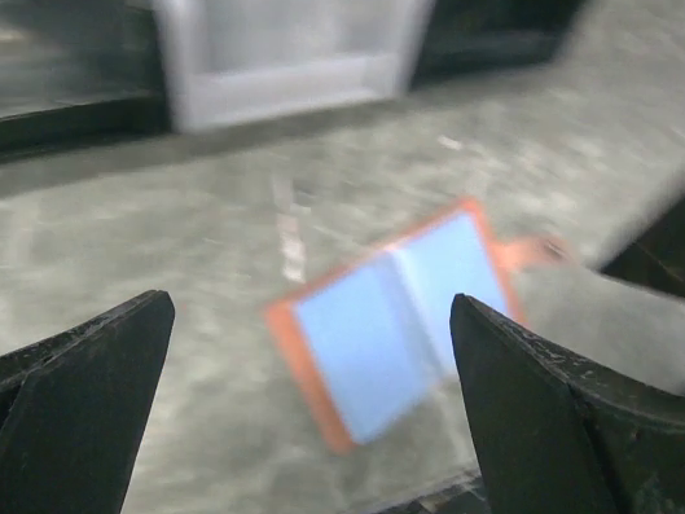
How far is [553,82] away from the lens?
361 mm

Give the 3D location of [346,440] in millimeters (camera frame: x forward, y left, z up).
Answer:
(321, -2, -115)

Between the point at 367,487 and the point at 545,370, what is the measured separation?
10.52 inches

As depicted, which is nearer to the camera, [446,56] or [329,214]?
[446,56]

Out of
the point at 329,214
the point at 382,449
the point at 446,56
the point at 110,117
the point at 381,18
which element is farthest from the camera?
the point at 382,449

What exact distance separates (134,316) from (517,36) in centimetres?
27.2

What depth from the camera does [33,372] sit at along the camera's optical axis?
0.086 metres

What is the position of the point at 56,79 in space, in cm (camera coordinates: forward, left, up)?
(24.6, 14.3, 8.9)

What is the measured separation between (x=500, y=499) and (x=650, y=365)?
369 mm

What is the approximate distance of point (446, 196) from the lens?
0.335m

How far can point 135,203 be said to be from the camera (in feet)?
0.873

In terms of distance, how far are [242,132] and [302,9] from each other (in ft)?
0.265

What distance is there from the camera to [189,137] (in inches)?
10.78

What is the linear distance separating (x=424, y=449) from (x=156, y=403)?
0.177 metres

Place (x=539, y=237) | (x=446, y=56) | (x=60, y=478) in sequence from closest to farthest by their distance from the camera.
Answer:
1. (x=60, y=478)
2. (x=446, y=56)
3. (x=539, y=237)

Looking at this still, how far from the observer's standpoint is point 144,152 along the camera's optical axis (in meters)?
0.266

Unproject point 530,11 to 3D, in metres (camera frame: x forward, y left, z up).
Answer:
(0.298, -0.112, 0.146)

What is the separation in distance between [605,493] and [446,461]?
296mm

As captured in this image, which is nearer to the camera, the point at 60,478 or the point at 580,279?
the point at 60,478

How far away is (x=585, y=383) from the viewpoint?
0.089 meters

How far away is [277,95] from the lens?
0.253 m

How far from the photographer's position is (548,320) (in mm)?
374

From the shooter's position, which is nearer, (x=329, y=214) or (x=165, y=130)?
(x=165, y=130)
